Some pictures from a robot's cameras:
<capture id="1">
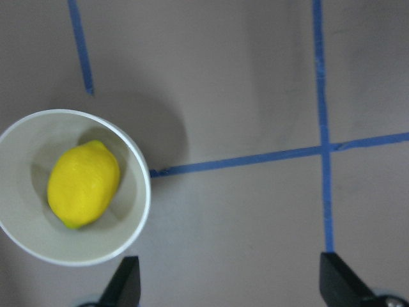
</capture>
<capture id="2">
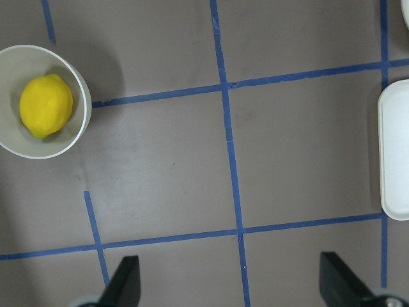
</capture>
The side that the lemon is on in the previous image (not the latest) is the left.
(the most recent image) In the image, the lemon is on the left.
